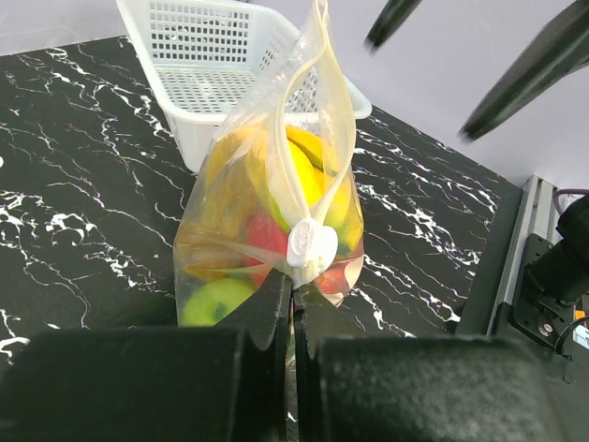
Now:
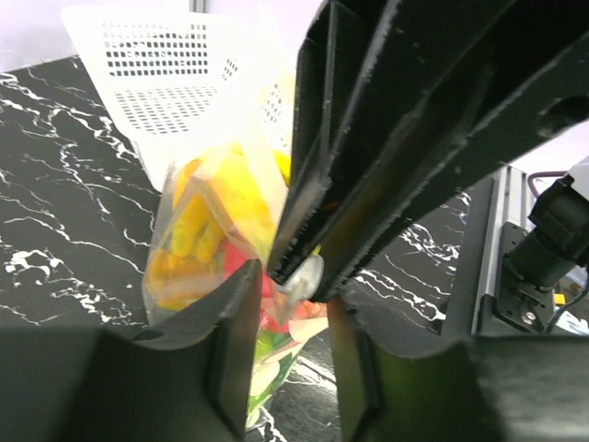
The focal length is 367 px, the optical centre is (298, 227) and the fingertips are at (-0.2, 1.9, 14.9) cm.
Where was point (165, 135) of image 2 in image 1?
[200, 115]
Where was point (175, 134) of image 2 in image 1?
[212, 114]
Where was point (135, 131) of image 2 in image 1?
[174, 108]
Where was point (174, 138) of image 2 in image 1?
[211, 118]
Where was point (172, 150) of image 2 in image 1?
[206, 131]
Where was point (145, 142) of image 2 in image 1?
[182, 120]
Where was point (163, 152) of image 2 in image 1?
[197, 131]
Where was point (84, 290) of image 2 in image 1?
[114, 255]
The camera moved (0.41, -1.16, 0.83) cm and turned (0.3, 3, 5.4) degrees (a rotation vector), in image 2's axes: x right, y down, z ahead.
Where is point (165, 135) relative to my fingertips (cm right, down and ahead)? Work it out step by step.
Same point in image 1: (200, 115)
Lens distortion: small
Corrected for the turn = (200, 115) rotated by (-0.3, -3, -5.4) degrees = (169, 126)
Shift in y = 126 − 135 = -9 px, too small to triangulate
Depth ≈ 34.4 cm
Right of the camera ≈ -12.6 cm
Down from the camera ≈ -8.7 cm
Offset = (right, down, depth) − fingertips = (-12.6, -8.7, 34.4) − (-0.2, 1.9, 14.9) = (-12.4, -10.6, 19.5) cm
Would the fingertips close on that exact spot? no
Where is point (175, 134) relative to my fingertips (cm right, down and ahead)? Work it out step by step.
Same point in image 1: (212, 114)
Lens distortion: small
Corrected for the turn = (212, 114) rotated by (-0.3, -3, -5.4) degrees = (181, 124)
Shift in y = 124 − 134 = -10 px
Pixels from centre = 124 − 227 = -103 px
Depth = (focal length × move down − pixels from centre × move ahead) ÷ shift = (367 × (-1.16) − (-103) × 0.83) ÷ (-10) = (-425.72 − (-85.49)) ÷ (-10) = -340.23 ÷ (-10) = 34.0 cm
Right of the camera = (x − centre x) × depth ÷ focal length = (175 − 298) × 34.0 ÷ 367 = -11.4 cm
Down from the camera = (y − centre y) × depth ÷ focal length = (134 − 227) × 34.0 ÷ 367 = -8.6 cm
Offset = (right, down, depth) − fingertips = (-11.4, -8.6, 34.0) − (-0.2, 1.9, 14.9) = (-11.2, -10.5, 19.1) cm
Would the fingertips close on that exact spot? no
